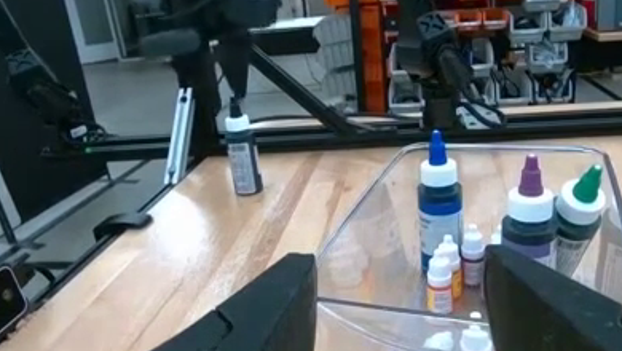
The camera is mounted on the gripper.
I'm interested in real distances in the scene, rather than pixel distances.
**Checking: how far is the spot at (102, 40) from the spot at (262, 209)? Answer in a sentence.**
The straight-line distance between the spot at (102, 40) and the spot at (262, 209) is 383.4 cm.

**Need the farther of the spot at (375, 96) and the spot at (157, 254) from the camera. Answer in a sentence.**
Ranking the spot at (375, 96) and the spot at (157, 254) by depth, the farther comes out as the spot at (375, 96).

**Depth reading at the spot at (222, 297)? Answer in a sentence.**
From where the picture was taken, the spot at (222, 297) is about 43.4 cm away.

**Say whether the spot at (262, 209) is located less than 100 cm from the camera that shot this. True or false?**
True.

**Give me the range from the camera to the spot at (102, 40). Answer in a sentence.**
The z-distance from the camera to the spot at (102, 40) is 397.2 cm.

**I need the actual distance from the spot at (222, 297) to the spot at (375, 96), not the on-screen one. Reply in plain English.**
Straight-line distance, the spot at (222, 297) to the spot at (375, 96): 237.3 cm.

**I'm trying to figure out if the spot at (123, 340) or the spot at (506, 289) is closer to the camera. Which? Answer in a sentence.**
Looking at the spot at (123, 340) and the spot at (506, 289), what sits nearer the lens is the spot at (506, 289).

